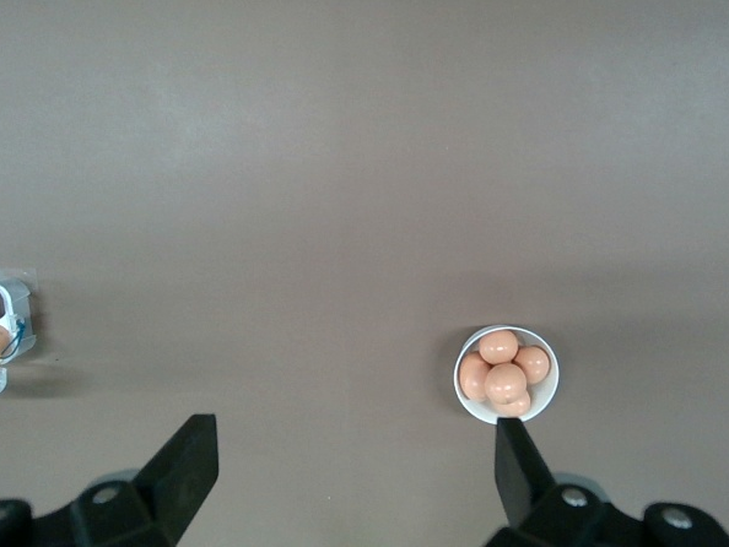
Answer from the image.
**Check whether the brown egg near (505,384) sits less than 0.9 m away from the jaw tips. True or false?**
True.

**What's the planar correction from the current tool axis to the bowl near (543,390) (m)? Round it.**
0.19 m right, then 0.14 m down.

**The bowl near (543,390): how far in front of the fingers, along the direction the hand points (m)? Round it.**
0.36 m.

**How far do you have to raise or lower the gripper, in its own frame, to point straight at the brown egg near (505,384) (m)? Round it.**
0.12 m down.

